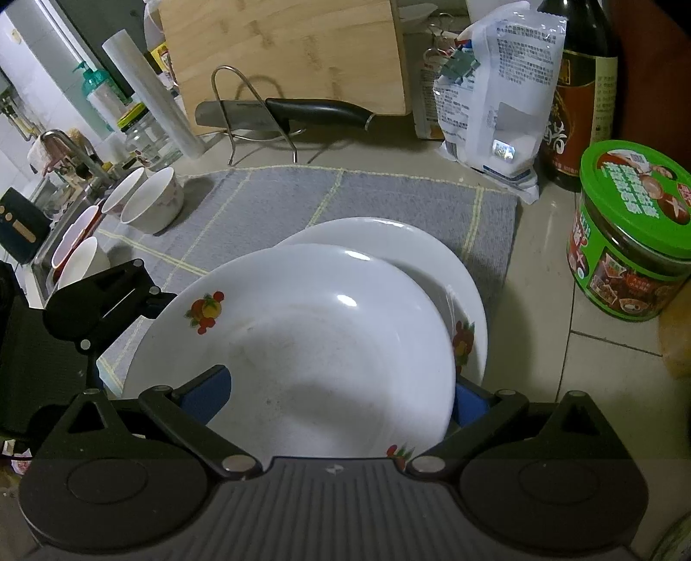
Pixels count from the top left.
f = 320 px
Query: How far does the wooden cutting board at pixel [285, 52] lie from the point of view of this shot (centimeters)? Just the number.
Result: 26.9
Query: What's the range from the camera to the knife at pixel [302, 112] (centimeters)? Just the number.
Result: 29.1
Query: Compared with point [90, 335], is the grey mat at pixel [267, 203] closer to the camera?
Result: no
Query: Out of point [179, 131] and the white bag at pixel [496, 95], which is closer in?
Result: white bag at pixel [496, 95]
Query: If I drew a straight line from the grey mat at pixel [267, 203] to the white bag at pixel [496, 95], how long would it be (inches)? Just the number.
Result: 10.1
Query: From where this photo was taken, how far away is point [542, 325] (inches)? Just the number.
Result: 6.9
